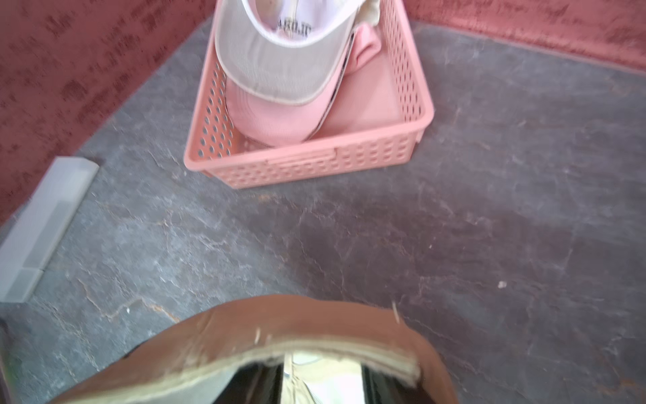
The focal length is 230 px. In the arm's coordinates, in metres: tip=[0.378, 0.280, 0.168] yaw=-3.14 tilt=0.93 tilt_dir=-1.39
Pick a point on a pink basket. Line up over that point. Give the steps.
Pink basket: pixel (315, 164)
Going straight down, the gripper lands at: (320, 327)
Offset right in the picture ≈ -0.032 m
Offset up in the picture ≈ 0.149 m
Picture right, in the arm's axes = (cos(yaw), sin(yaw)) = (cos(-3.14), sin(-3.14)) = (-1.000, -0.002)
Picture up, in the arm's axes = (-sin(yaw), cos(yaw)) = (0.002, -1.000)
Move = offset right × picture right + offset up × picture up = -0.032 × (-1.000, -0.002) + 0.149 × (0.002, -1.000) = (0.032, -0.149) m
Target = tip + move = (0.378, 0.280) + (0.032, -0.149) = (0.410, 0.131) m
Distance to move = √(0.032² + (-0.149)²) = 0.152 m
Lined up to begin with (within 0.02 m)? 0.152 ≥ 0.02, so no
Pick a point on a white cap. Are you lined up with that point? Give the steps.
White cap: pixel (280, 59)
Going straight down, the gripper lands at: (320, 327)
Offset right in the picture ≈ -0.080 m
Offset up in the picture ≈ 0.301 m
Picture right, in the arm's axes = (cos(yaw), sin(yaw)) = (cos(-3.14), sin(-3.14)) = (-1.000, -0.002)
Picture up, in the arm's axes = (-sin(yaw), cos(yaw)) = (0.002, -1.000)
Move = offset right × picture right + offset up × picture up = -0.080 × (-1.000, -0.002) + 0.301 × (0.002, -1.000) = (0.081, -0.301) m
Target = tip + move = (0.378, 0.280) + (0.081, -0.301) = (0.459, -0.021) m
Distance to move = √(0.081² + (-0.301)²) = 0.312 m
Lined up (within 0.02 m)? 0.312 ≥ 0.02, so no
